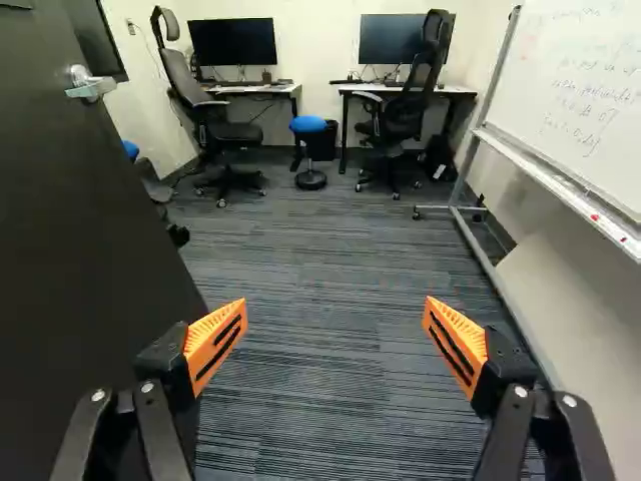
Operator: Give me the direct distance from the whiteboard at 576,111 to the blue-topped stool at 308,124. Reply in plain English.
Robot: ~1.63 meters
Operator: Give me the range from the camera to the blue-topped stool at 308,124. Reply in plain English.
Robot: Its depth is about 1.95 meters.
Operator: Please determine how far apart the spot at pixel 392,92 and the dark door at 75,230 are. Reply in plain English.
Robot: Estimated: 2.43 meters.
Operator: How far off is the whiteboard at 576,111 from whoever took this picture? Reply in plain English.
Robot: Around 0.83 meters.
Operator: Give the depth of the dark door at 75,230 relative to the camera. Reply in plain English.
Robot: Close to 0.48 meters.
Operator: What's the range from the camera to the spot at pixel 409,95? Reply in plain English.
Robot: Maybe 1.77 meters.
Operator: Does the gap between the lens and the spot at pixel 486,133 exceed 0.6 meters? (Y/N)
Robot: Y
